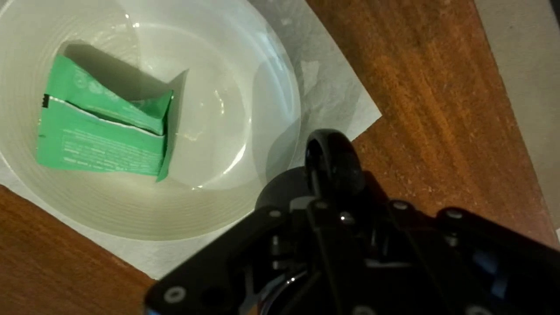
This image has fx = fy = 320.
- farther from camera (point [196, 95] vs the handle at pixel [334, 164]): point [196, 95]
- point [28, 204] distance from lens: 278 millimetres
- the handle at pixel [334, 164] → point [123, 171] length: 184 millimetres
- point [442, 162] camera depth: 350 millimetres
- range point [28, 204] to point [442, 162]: 402 millimetres
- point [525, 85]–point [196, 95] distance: 1434 millimetres
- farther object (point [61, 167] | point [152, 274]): point [152, 274]
